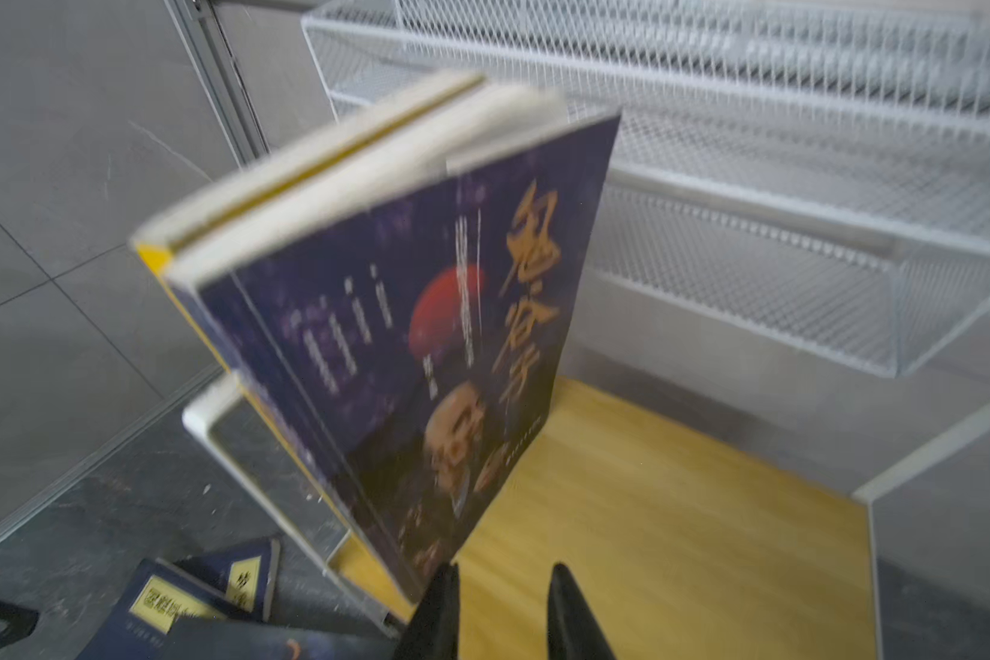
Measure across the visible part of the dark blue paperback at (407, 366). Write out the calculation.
Real size ≈ 15.5 cm
Edges: (295, 450), (591, 229)
Size in pixels = √((591 - 295)² + (450 - 229)²) = 369 px
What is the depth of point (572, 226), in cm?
18.7
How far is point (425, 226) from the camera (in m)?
0.127
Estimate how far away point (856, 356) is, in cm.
24.3
